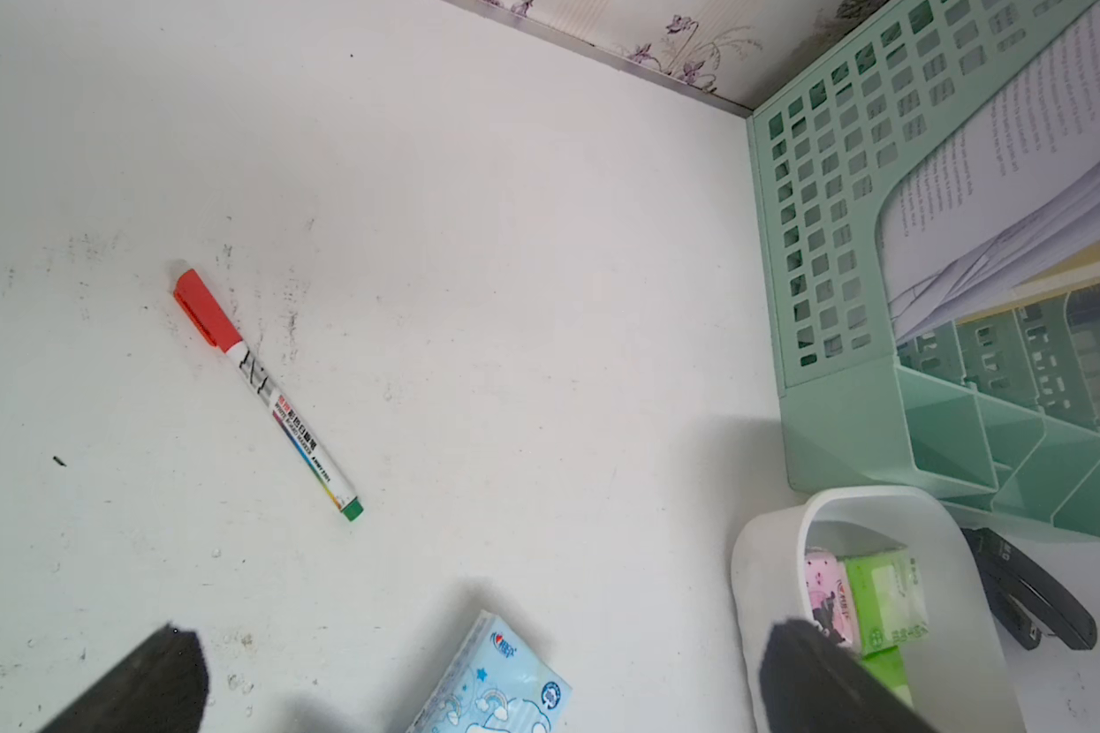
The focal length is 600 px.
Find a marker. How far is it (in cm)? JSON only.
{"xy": [194, 298], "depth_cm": 29.6}
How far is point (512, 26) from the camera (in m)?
0.493
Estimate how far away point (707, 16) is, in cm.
51.5
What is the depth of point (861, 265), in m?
0.423
